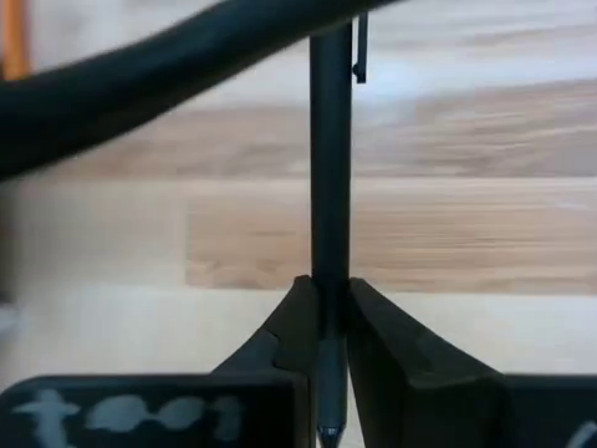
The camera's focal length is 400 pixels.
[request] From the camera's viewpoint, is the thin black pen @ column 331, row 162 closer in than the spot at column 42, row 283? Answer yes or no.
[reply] Yes
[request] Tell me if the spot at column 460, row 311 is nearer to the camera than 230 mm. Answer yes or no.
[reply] Yes
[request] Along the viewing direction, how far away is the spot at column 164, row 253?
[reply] Around 16.8 cm
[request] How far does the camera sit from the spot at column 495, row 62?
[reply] Around 14.9 cm
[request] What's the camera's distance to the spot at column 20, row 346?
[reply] Around 17.8 cm
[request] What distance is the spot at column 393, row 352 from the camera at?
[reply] Around 6.6 cm
